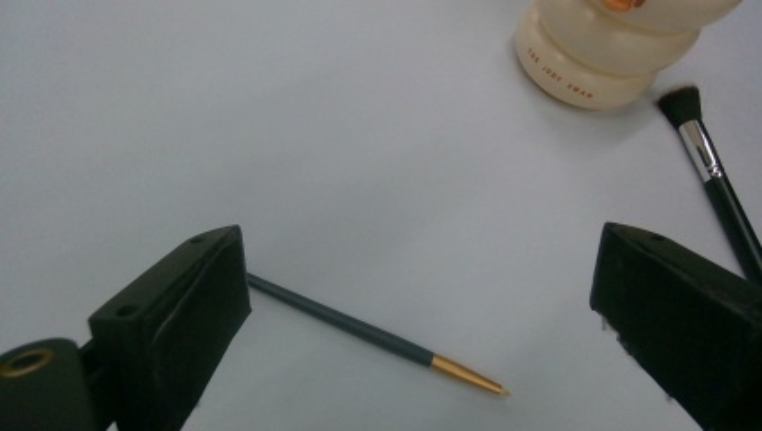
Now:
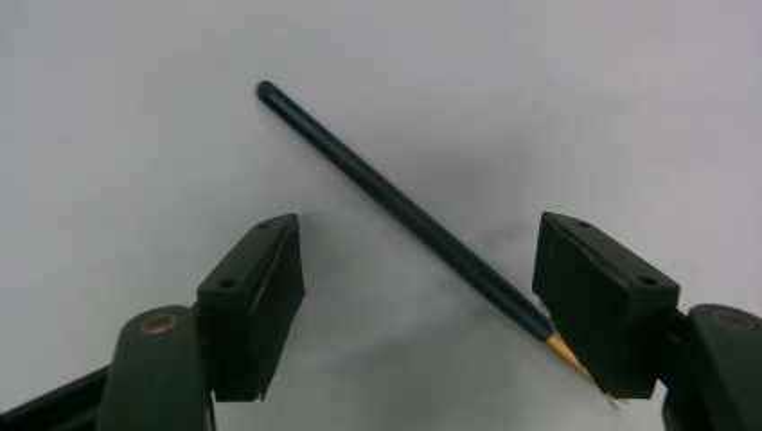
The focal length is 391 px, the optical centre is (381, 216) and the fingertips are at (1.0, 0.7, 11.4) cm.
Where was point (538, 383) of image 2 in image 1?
[442, 401]
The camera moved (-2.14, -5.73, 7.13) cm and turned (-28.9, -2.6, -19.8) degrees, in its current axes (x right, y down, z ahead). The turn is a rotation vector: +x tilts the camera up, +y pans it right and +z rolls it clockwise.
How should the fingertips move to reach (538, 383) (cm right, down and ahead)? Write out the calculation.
Match in image 1: (442, 401)
Lens distortion: small
Corrected for the turn = (442, 401) rotated by (28.9, 2.6, 19.8) degrees = (425, 207)
Disparity in y = 207 - 383 = -176 px
Pixels from centre = 207 - 216 = -9 px
Depth = (focal length × move down - pixels from centre × move ahead) / disparity = (391 × (-5.73) - (-9) × 7.13) / (-176) = (-2240.43 - (-64.17)) / (-176) = -2176.26 / (-176) = 12.4 cm
Right of the camera = (x - centre x) × depth / focal length = (538 - 381) × 12.4 / 391 = 5.0 cm
Down from the camera = (y - centre y) × depth / focal length = (383 - 216) × 12.4 / 391 = 5.3 cm
Offset = (right, down, depth) - fingertips = (5.0, 5.3, 12.4) - (1.0, 0.7, 11.4) = (4.0, 4.6, 1.0) cm
If I closed now, would that point be between the fingertips? no
